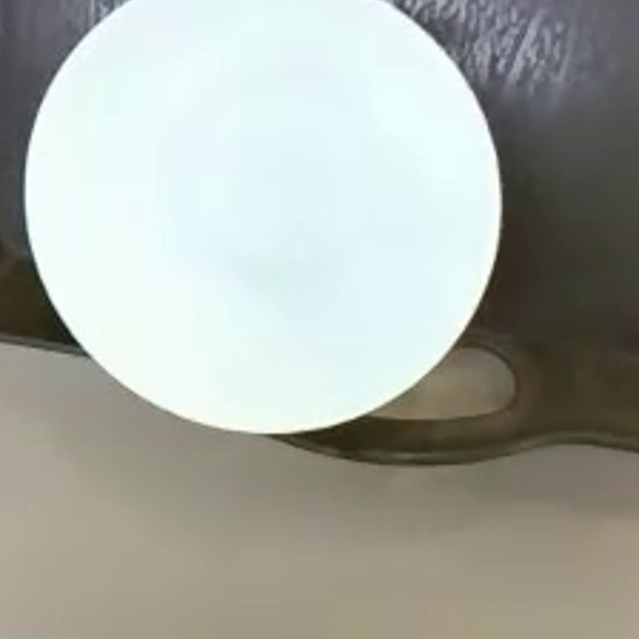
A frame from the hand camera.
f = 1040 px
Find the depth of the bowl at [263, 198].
23.7 cm
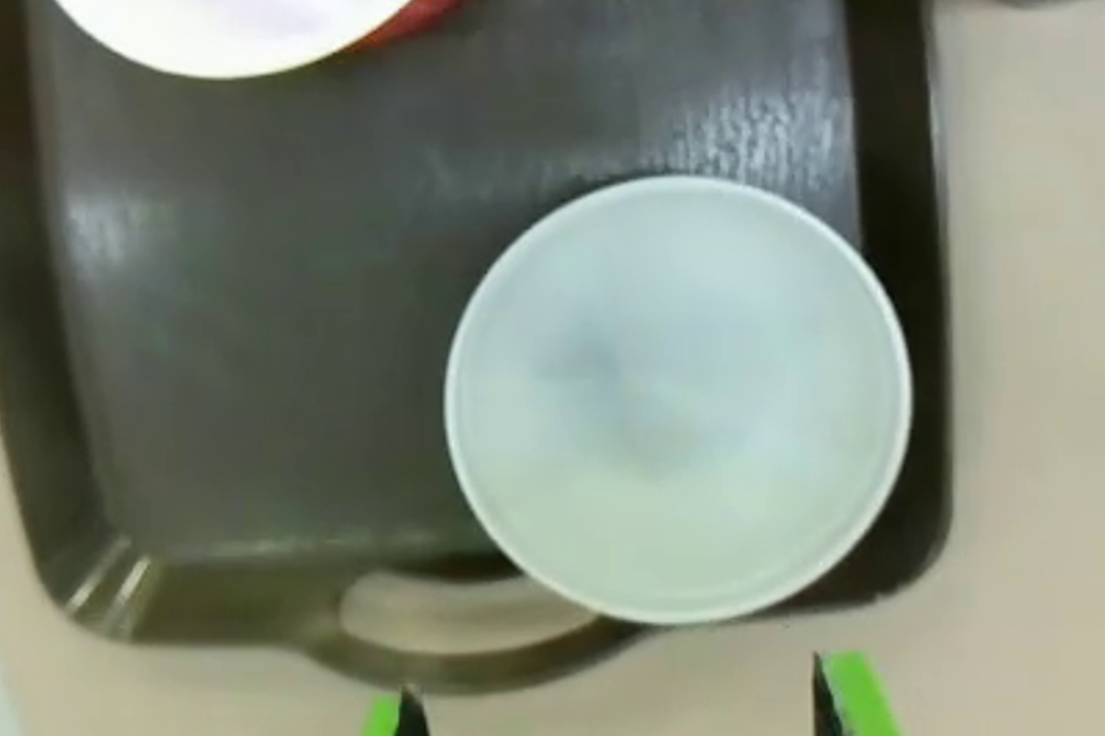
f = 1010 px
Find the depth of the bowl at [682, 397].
29.0 cm
